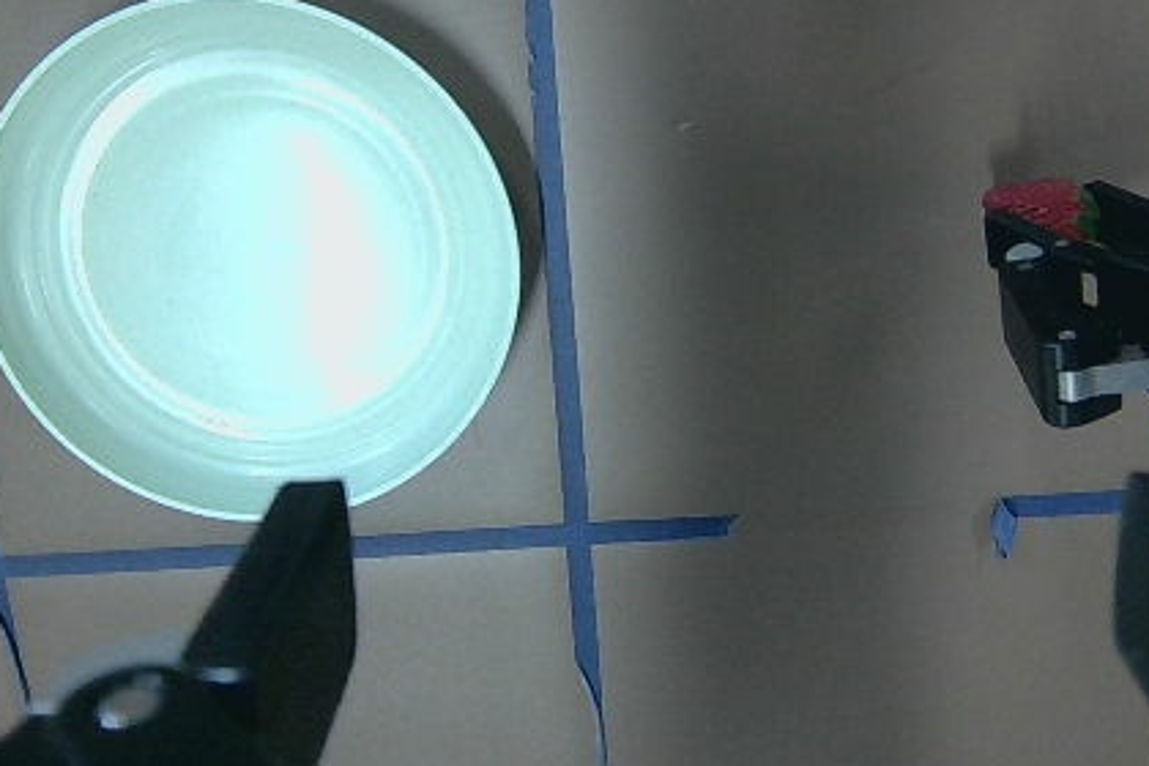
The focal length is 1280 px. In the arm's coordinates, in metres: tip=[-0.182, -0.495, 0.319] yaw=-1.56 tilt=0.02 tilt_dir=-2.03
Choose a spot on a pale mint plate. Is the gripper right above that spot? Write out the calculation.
Pale mint plate: pixel (244, 261)
Where the gripper would land: (678, 124)
Error right in the image: about -0.161 m
Error up in the image: about -0.047 m
Image right, in the arm's axes = (cos(yaw), sin(yaw)) = (cos(-1.56), sin(-1.56)) = (0.011, -1.000)
Image up, in the arm's axes = (-sin(yaw), cos(yaw)) = (1.000, 0.011)
Move = error right * image right + error up * image up = -0.161 * (0.011, -1.000) + (-0.047) * (1.000, 0.011) = (-0.049, 0.160) m
New position = tip + move = (-0.182, -0.495) + (-0.049, 0.160) = (-0.231, -0.335) m
Distance to move = sqrt((-0.049)^2 + 0.160^2) = 0.167 m
Lined up (within 0.02 m)? 0.167 >= 0.02, so no
